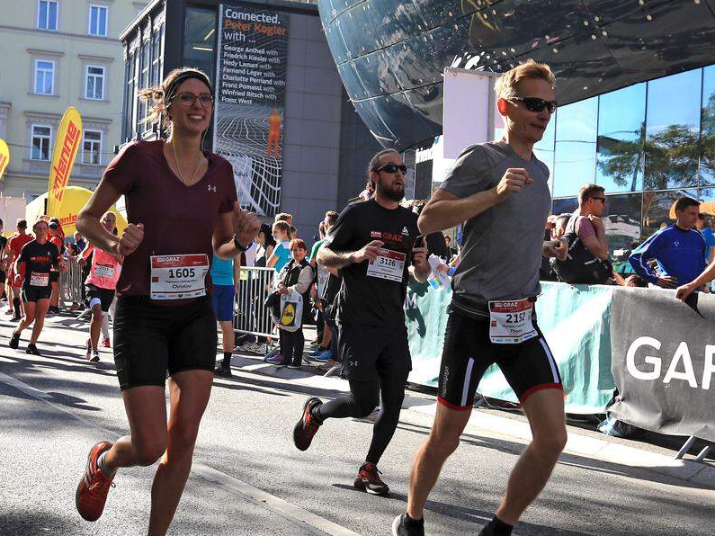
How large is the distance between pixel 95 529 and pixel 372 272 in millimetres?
2256

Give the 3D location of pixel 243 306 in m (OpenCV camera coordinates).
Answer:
(-1.61, 0.54, 14.32)

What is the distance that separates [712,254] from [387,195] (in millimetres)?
6538

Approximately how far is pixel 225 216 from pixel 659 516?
9.72ft

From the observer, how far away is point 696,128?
1795cm

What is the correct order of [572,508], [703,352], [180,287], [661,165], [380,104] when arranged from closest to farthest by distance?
[180,287], [572,508], [703,352], [661,165], [380,104]

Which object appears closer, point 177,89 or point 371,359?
point 177,89

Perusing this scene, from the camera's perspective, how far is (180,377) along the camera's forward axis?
152 inches

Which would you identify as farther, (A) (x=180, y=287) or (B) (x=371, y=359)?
(B) (x=371, y=359)

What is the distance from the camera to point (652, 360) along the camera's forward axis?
24.6 ft

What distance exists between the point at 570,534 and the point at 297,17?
3921 centimetres

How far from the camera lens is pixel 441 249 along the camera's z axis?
26.1ft

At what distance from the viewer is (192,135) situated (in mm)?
4012

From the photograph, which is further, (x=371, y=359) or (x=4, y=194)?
(x=4, y=194)

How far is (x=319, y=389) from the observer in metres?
10.7

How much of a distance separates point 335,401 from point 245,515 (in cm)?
131

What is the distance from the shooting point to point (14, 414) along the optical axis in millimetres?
7634

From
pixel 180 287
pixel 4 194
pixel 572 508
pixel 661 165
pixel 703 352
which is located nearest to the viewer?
pixel 180 287

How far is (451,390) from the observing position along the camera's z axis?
415cm

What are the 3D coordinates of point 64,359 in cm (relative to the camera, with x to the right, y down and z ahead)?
(-352, 110, 1221)

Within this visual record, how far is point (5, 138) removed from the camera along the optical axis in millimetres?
64273

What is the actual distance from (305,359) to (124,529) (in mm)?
8381

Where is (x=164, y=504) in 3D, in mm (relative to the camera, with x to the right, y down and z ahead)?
(-712, 874, 3735)
